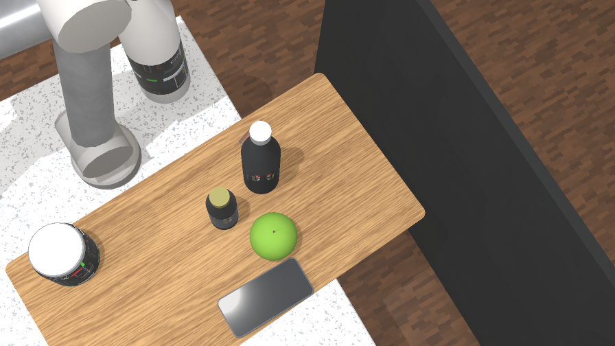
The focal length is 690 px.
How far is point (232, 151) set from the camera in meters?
1.182

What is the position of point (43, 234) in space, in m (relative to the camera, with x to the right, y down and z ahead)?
(-0.390, 0.091, 1.026)

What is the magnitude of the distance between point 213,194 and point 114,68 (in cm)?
34.9

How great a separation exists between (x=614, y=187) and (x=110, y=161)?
143.7 centimetres

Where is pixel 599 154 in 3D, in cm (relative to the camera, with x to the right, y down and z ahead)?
(81.8, -5.1, 194.3)

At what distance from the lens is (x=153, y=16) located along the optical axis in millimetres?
957

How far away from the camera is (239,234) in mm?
1143

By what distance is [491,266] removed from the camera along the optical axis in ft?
4.721

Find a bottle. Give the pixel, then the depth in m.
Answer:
(222,208), 1.035 m

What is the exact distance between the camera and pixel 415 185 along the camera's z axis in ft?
5.297

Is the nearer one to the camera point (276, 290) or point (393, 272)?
point (276, 290)

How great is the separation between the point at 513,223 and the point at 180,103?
0.625m

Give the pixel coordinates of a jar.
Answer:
(64, 254)

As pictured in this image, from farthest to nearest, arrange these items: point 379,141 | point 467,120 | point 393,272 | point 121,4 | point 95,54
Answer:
point 393,272 → point 379,141 → point 467,120 → point 95,54 → point 121,4

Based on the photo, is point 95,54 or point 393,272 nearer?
point 95,54

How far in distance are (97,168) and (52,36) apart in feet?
1.105

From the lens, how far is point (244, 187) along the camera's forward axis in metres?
1.166

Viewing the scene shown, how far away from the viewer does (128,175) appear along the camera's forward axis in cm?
112.9

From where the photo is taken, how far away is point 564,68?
2011 mm

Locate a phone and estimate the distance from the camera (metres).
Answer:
(265, 297), 1.109 metres
